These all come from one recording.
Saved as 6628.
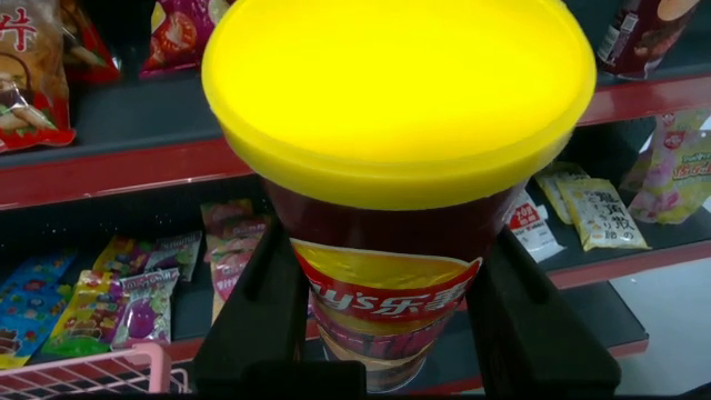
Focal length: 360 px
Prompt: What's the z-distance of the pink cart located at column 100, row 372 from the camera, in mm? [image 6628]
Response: approximately 399 millimetres

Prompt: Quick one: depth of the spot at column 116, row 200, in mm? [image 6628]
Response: approximately 743 millimetres

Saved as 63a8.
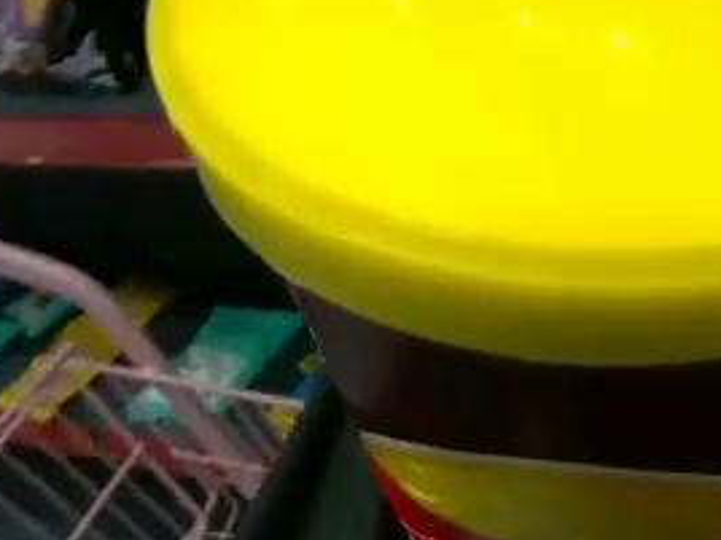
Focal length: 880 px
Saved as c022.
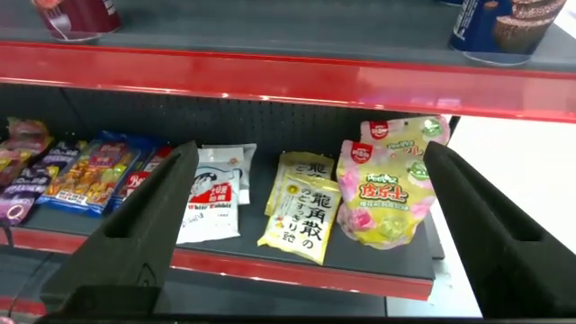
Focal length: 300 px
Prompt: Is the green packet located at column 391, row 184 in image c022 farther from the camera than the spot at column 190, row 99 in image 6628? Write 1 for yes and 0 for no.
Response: 1

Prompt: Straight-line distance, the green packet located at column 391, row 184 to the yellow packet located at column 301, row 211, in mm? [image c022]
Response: approximately 195 millimetres

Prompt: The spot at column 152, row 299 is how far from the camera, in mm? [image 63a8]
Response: approximately 1279 millimetres

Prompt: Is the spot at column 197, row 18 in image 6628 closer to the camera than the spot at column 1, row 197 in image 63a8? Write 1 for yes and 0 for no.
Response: 1

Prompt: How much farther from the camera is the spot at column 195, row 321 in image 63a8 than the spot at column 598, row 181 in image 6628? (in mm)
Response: 400 millimetres

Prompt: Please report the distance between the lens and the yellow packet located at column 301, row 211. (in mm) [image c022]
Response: approximately 612 millimetres

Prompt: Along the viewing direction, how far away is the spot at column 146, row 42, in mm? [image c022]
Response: approximately 260 millimetres

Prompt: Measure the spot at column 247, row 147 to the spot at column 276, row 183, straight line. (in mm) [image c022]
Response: approximately 127 millimetres

